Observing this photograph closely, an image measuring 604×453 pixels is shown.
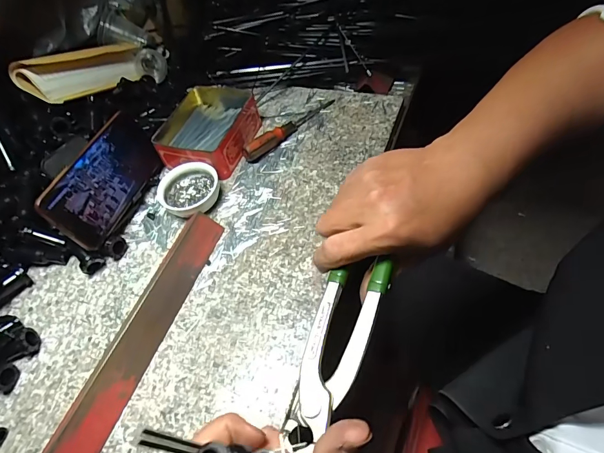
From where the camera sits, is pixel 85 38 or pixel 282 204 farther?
pixel 85 38

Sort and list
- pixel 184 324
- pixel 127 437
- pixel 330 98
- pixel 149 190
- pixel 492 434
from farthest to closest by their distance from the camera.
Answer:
pixel 330 98 > pixel 149 190 > pixel 184 324 > pixel 127 437 > pixel 492 434

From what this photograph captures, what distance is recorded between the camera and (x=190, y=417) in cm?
32.0

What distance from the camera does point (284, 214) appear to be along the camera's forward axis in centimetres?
43.7

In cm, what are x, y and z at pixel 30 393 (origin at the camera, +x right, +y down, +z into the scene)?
(-25.8, 15.8, 35.2)

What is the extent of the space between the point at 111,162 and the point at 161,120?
11.0cm

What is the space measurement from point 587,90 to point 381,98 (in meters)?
0.271

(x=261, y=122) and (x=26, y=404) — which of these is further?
(x=261, y=122)

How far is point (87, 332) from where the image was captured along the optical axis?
0.384 metres

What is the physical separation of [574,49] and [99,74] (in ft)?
1.967

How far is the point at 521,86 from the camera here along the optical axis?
0.993 feet

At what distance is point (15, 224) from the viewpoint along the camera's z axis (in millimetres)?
428

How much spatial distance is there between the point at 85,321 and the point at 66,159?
17.6 cm

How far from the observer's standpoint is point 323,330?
24.0cm

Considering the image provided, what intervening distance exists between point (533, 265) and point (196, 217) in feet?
3.721

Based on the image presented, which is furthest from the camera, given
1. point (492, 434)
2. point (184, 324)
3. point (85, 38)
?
point (85, 38)

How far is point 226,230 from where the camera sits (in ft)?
1.425

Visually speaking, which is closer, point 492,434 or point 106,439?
point 492,434

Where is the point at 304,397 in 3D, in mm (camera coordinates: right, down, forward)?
(1, 97, 217)

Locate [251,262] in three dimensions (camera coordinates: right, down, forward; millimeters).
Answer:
(-54, 38, 404)

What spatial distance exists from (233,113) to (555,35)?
375mm

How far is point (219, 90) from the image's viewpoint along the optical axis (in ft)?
1.738

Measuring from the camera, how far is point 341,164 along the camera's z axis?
0.472 m
